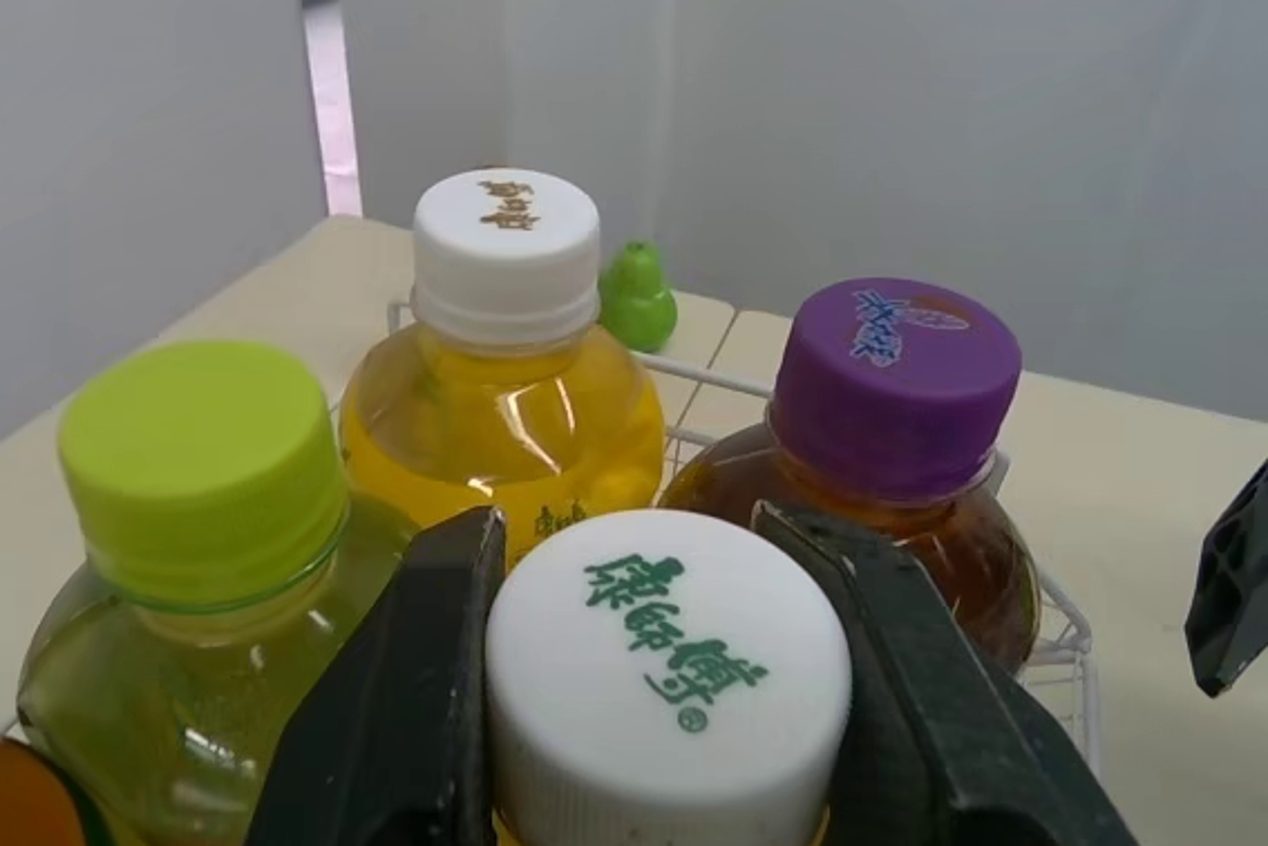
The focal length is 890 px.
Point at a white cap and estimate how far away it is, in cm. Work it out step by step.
Location: (504, 254)
Endpoints: (414, 258), (598, 258)
Span in pixels = 598 - 414 = 184 px
Actual span ≈ 3.0 cm
Distance = focal length × actual span / span in pixels = 890 × 3.0 / 184 = 14.5 cm
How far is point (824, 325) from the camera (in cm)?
12.7
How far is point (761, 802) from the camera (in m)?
0.065
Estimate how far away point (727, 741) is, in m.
0.066
